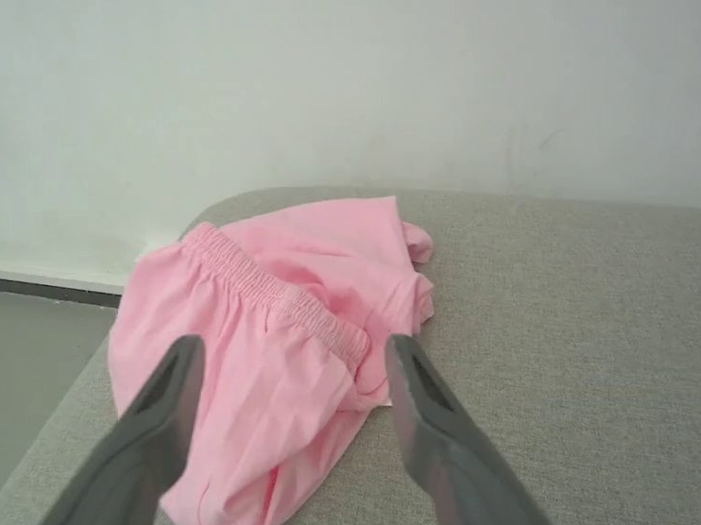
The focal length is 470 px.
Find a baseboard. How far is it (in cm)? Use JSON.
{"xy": [107, 282], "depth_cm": 87.4}
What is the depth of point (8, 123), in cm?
65.6
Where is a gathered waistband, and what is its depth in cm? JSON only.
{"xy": [258, 285], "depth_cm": 22.8}
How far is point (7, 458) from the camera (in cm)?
69.1
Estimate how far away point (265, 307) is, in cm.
22.2
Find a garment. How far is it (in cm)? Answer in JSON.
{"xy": [291, 328], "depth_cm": 21.4}
